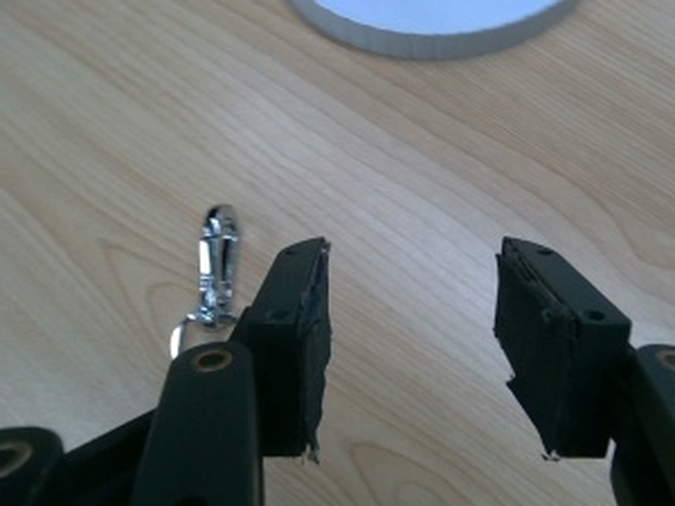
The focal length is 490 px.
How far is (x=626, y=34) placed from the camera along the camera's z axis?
0.209 meters

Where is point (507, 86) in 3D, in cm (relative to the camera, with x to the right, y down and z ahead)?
(7.4, -7.3, 20.8)

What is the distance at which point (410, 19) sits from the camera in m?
0.209

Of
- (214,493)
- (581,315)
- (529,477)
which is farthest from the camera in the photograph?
(529,477)

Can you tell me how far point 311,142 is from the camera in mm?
211

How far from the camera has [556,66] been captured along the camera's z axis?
20.8 centimetres

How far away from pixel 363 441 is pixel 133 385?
0.288ft

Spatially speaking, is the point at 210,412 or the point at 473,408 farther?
the point at 473,408

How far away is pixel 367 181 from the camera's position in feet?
0.661

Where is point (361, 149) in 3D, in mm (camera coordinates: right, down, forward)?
(10, -44, 207)

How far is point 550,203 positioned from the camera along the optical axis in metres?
0.189

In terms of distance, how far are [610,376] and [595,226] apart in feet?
0.428

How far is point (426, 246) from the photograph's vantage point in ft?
0.622

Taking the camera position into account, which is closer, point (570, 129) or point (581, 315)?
point (581, 315)

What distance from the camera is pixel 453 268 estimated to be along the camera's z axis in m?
0.185

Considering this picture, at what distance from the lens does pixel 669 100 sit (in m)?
0.196

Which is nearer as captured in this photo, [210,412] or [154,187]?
[210,412]

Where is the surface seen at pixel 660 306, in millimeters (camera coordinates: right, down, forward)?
(119, 20, 171)

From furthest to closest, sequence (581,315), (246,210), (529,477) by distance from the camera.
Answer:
(246,210)
(529,477)
(581,315)

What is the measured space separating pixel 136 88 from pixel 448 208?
154 mm

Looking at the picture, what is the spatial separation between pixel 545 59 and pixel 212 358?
8.00 inches

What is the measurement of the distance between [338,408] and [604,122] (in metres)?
0.158

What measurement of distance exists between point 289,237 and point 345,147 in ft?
0.151
